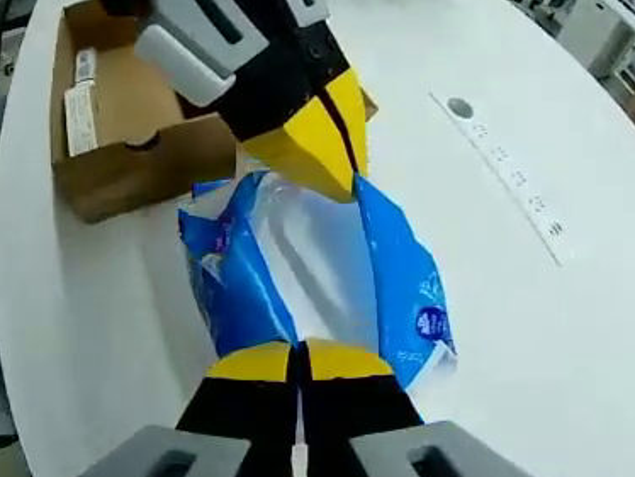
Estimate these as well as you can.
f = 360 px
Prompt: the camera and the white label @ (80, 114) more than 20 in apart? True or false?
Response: false

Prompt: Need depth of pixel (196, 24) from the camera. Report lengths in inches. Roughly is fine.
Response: 3 in

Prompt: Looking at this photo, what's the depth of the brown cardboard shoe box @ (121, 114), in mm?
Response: 346 mm

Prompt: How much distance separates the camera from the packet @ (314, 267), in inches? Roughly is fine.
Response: 6 in

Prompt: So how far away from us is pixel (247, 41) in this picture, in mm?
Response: 94 mm

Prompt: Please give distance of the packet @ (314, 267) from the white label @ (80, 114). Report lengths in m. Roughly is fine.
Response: 0.27 m

